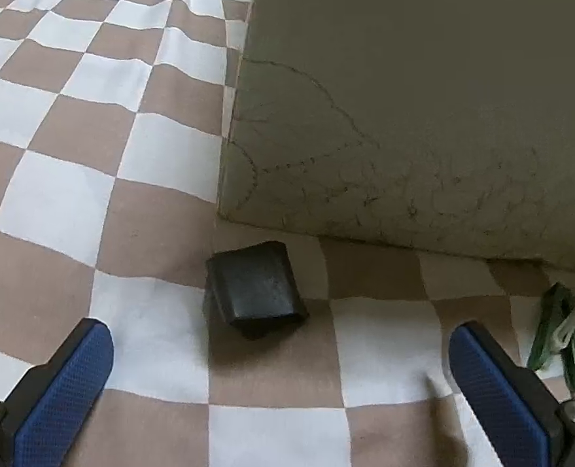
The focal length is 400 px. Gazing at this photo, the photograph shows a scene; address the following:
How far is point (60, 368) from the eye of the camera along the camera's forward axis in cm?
7.8

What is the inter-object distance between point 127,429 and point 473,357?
0.091 meters

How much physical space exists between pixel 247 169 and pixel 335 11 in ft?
0.187

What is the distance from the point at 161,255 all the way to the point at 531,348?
14.5 centimetres

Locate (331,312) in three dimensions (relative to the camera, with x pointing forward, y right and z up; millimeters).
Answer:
(128, 14, -26)

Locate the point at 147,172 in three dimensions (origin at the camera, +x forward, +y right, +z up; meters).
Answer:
(0.142, -0.052, 0.022)

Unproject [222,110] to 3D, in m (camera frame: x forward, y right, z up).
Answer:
(0.176, -0.030, 0.056)

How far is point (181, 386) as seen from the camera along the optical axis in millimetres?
100

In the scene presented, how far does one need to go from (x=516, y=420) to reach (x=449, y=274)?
8.4 cm

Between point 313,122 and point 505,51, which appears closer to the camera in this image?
point 505,51

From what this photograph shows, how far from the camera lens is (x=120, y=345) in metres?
0.101

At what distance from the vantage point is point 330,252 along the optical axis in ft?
0.472

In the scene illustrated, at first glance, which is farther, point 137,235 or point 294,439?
point 137,235

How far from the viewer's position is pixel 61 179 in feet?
0.417

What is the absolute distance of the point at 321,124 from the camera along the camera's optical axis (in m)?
0.107

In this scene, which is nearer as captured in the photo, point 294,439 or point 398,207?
point 294,439

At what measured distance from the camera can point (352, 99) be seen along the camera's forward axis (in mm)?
99

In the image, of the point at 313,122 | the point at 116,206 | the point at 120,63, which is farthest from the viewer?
the point at 120,63

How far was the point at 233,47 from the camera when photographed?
0.695 ft

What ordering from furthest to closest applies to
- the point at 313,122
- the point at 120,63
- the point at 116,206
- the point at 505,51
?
the point at 120,63, the point at 116,206, the point at 313,122, the point at 505,51

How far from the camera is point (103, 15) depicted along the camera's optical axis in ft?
0.656

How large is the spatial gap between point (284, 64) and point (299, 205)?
54mm

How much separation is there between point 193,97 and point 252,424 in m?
0.141
